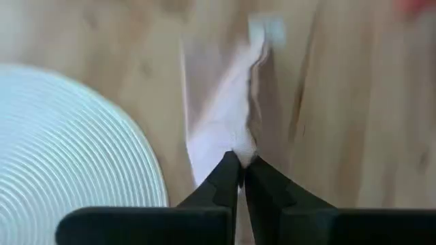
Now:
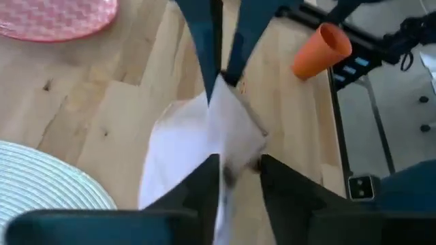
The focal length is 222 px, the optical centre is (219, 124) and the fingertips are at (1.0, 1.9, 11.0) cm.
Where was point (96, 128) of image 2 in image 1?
[137, 65]
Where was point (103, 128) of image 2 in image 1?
[145, 66]
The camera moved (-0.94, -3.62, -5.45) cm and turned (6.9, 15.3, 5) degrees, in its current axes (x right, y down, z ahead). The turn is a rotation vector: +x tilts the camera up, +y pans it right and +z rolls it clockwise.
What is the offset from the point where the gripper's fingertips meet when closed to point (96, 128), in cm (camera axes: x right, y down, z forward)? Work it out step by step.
Same point in image 1: (137, 65)
Lens distortion: small
With the camera's turn undone = (137, 65) rotated by (-6.9, -15.3, -5) degrees = (59, 97)
Shift in x = 59 - 96 = -37 px
Pixels from centre = 59 - 219 = -160 px
Depth = (focal length · move right - pixels from centre · move ahead) / shift = (222 · (-0.94) - (-160) · (-5.45)) / (-37) = (-208.68 - 872) / (-37) = -1080.68 / (-37) = 29.2 cm
Right of the camera ≈ -16.4 cm
Down from the camera ≈ 0.5 cm
Offset = (right, down, depth) - fingertips = (-16.4, 0.5, 29.2) - (1.0, 1.9, 11.0) = (-17.4, -1.4, 18.2) cm
Between the fingers? no
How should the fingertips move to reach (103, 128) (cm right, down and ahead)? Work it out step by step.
Same point in image 1: (145, 66)
Lens distortion: small
With the camera's turn undone = (145, 66) rotated by (-6.9, -15.3, -5) degrees = (69, 98)
Shift in x = 69 - 103 = -34 px
Pixels from centre = 69 - 219 = -150 px
Depth = (focal length · move right - pixels from centre · move ahead) / shift = (222 · (-0.94) - (-150) · (-5.45)) / (-34) = (-208.68 - 817.5) / (-34) = -1026.18 / (-34) = 30.2 cm
Right of the camera ≈ -15.9 cm
Down from the camera ≈ 0.6 cm
Offset = (right, down, depth) - fingertips = (-15.9, 0.6, 30.2) - (1.0, 1.9, 11.0) = (-16.9, -1.3, 19.2) cm
Between the fingers? no
